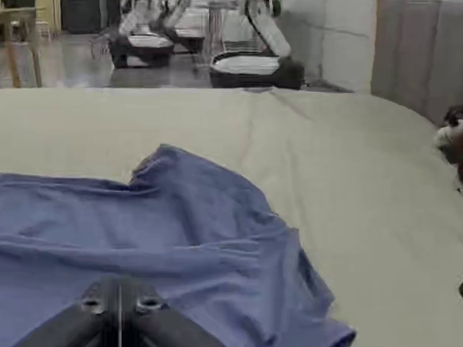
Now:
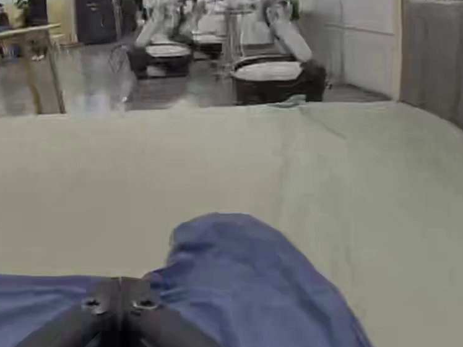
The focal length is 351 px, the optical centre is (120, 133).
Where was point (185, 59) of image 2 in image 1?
[166, 50]
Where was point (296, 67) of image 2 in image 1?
[273, 62]
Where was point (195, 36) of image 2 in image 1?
[178, 30]
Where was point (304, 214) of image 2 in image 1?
[264, 180]
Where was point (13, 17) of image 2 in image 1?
out of view
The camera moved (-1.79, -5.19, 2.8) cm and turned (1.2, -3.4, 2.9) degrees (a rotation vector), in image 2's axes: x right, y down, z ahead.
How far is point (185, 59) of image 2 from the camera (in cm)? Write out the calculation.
In image 1: (166, 50)
Lens distortion: small
Without the rotation = (166, 50) rotated by (-1.2, 3.4, -2.9) degrees = (183, 54)
Shift in y = 54 - 59 = -5 px, too small to triangulate
Depth ~ 378.7 cm
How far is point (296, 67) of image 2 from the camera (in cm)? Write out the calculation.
In image 1: (273, 62)
Lens distortion: too large to triangulate
Depth ~ 226.8 cm
